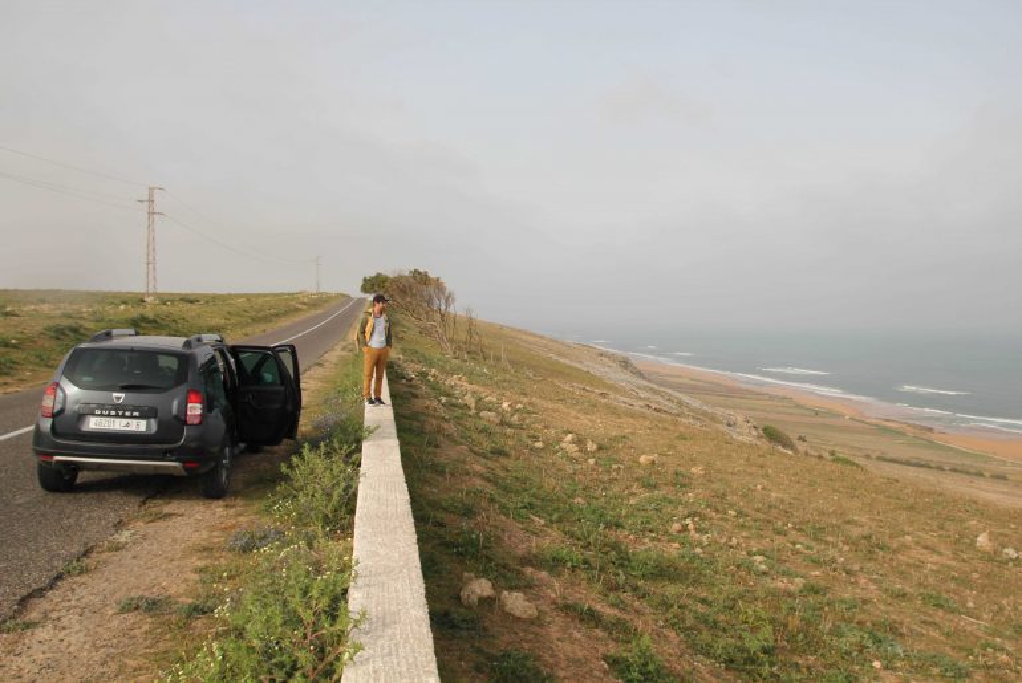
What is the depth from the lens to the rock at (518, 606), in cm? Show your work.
Edge pixels: (499, 601), (537, 610)
Physical size across the line of sight ≈ 31.5 cm
Size in the image = sqrt((537 - 499)^2 + (610 - 601)^2) = 39 px
Focal length ≈ 590 px
Depth = focal length * physical size / size in the image = 590 * 31.5 / 39 = 476.5 cm
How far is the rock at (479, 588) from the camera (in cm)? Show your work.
Edge pixels: (459, 593), (495, 593)
Physical size across the line of sight ≈ 29.0 cm
Size in the image = 495 - 459 = 36 px
Depth = focal length * physical size / size in the image = 590 * 29.0 / 36 = 475.3 cm
